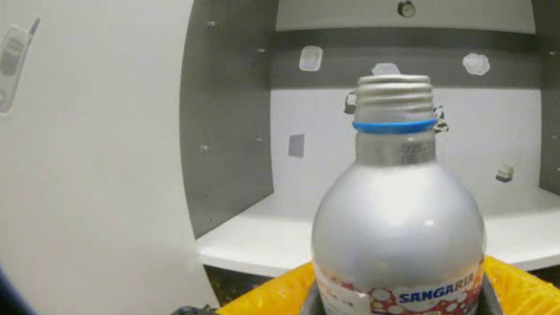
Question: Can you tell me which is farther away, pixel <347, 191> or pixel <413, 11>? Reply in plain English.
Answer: Pixel <413, 11> is the more distant one.

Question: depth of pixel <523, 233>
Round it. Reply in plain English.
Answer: Looks like 22 cm.

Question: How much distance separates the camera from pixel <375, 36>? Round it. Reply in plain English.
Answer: It's 43 cm away.

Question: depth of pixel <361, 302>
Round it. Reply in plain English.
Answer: It's about 8 cm away.

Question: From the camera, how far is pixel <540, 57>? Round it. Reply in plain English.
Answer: Roughly 32 cm from the viewpoint.

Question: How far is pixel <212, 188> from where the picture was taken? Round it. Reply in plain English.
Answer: Roughly 34 cm from the viewpoint.

